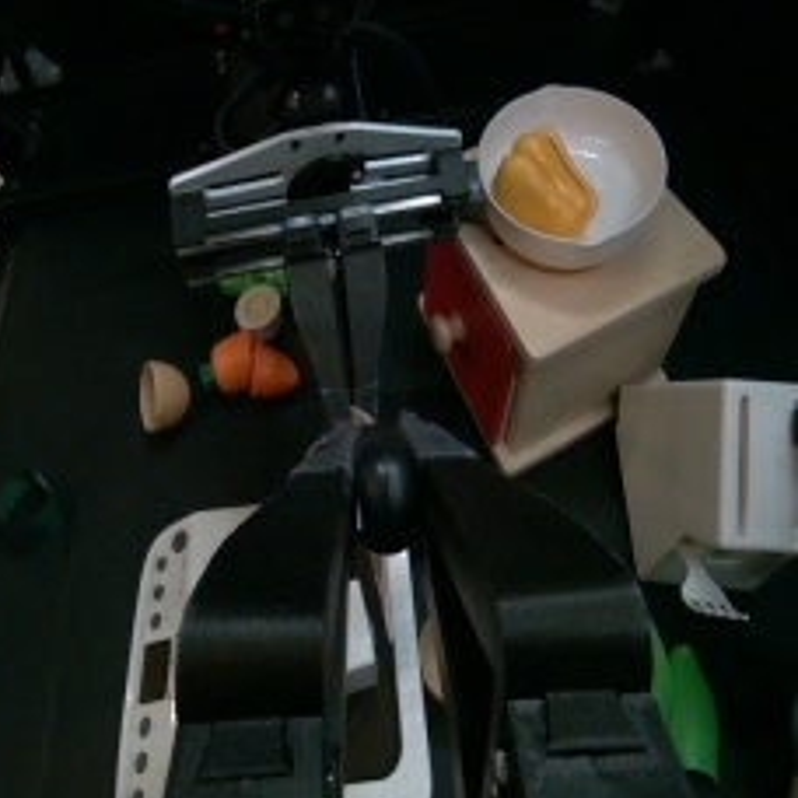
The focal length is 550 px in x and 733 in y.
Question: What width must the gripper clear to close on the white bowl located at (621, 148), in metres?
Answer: roughly 0.114 metres

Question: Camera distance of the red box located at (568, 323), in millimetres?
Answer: Depth: 333 millimetres.

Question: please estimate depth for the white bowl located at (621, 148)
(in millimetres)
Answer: It's roughly 367 millimetres from the lens.

